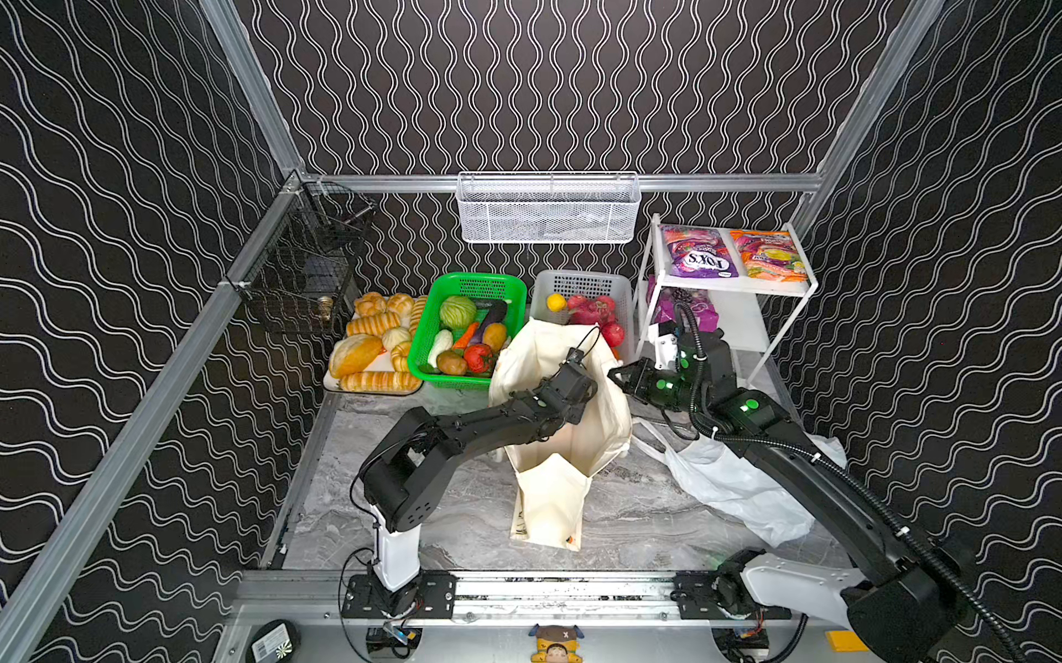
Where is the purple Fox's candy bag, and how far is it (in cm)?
(692, 252), 80.6 cm
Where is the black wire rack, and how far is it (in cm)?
(302, 282), 94.4 cm
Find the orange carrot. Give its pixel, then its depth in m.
(460, 344), 1.089 m
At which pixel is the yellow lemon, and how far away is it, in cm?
(556, 303), 118.2 cm
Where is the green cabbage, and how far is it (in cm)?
(456, 311), 110.0 cm
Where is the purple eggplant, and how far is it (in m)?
(496, 308), 1.175 m
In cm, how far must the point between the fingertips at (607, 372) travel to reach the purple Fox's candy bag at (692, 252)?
29.5
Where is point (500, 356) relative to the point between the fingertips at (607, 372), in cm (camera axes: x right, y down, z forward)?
-19.8, -2.9, 0.7
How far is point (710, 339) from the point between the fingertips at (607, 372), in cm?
22.0
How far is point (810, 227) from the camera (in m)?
1.011
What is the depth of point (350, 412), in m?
1.008
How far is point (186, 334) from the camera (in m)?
0.643
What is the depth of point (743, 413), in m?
0.534
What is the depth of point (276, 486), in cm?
88.0
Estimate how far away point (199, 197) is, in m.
0.668
